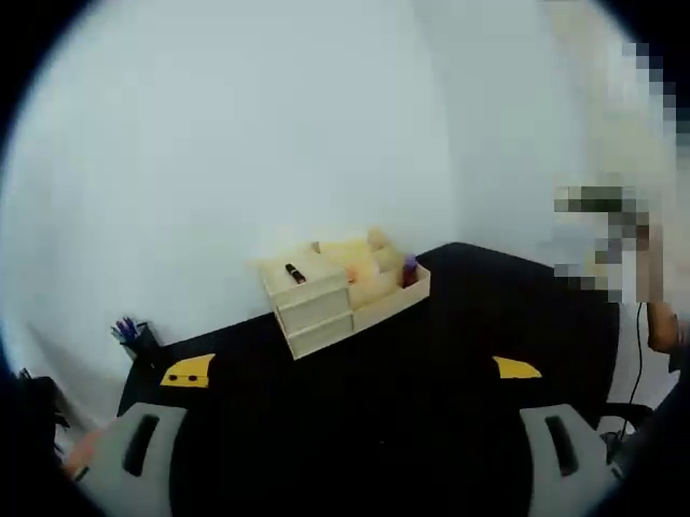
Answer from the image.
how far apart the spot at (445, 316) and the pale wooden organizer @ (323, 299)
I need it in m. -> 0.261
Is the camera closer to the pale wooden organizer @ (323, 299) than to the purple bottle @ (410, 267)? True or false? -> True.
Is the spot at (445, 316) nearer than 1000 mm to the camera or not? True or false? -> True.
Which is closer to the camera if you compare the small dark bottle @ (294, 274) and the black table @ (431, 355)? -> black table
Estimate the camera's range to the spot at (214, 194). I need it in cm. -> 42.5
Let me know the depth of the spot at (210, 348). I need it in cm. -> 43.1
